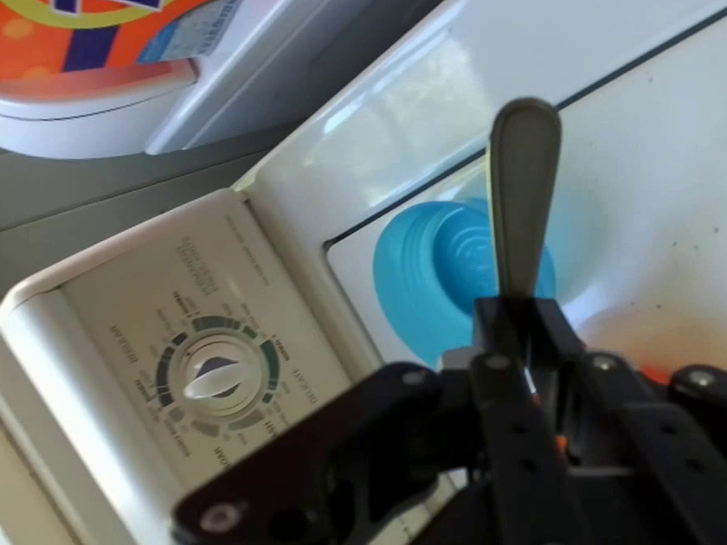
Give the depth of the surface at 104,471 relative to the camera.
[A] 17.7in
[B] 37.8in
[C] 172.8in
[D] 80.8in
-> [A]
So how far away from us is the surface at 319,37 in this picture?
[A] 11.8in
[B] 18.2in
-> [B]
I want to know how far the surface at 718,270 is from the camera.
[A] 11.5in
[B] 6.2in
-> [A]
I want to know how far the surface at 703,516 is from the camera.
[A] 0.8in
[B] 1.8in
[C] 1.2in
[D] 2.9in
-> [D]
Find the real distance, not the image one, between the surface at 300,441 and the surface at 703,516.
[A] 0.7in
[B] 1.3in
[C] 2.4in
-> [C]
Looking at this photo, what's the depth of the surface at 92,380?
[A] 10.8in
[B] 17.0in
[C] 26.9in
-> [B]
